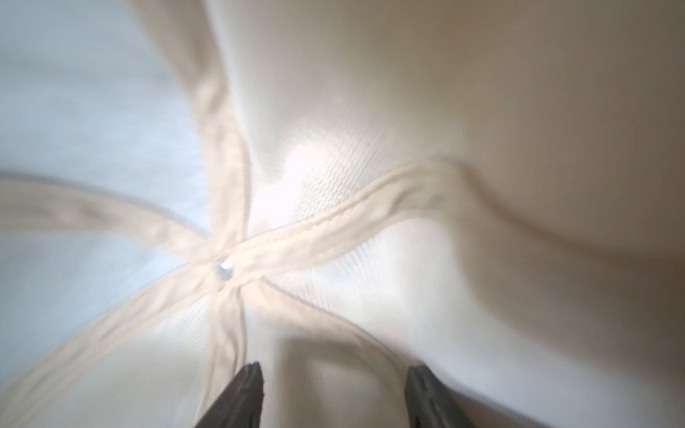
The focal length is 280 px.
Of the point at (x=448, y=389) and the point at (x=274, y=399), the shallower in depth is the point at (x=448, y=389).
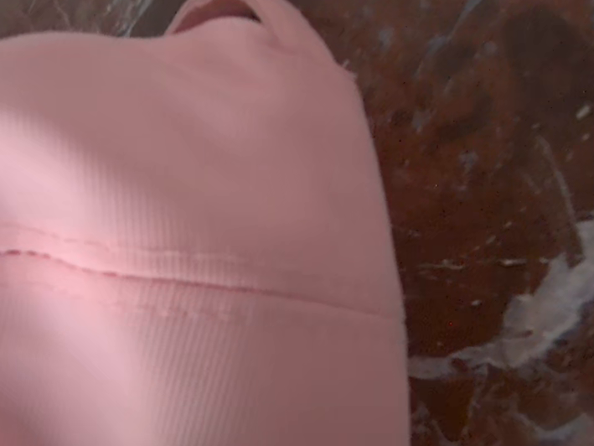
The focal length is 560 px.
Of the point at (x=472, y=97) and the point at (x=91, y=397), the shallower in depth is the point at (x=91, y=397).
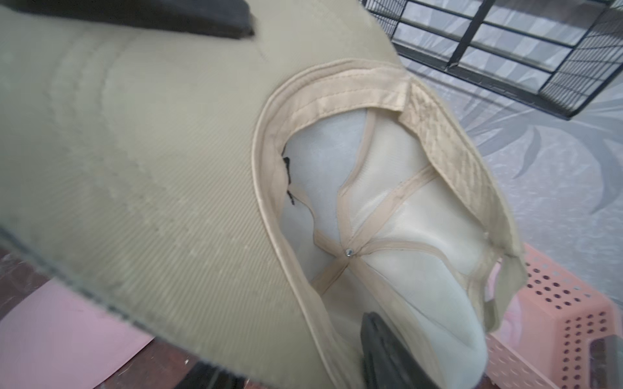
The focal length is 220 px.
Of the point at (x=376, y=308) and the point at (x=496, y=55), the shallower in depth is the point at (x=376, y=308).
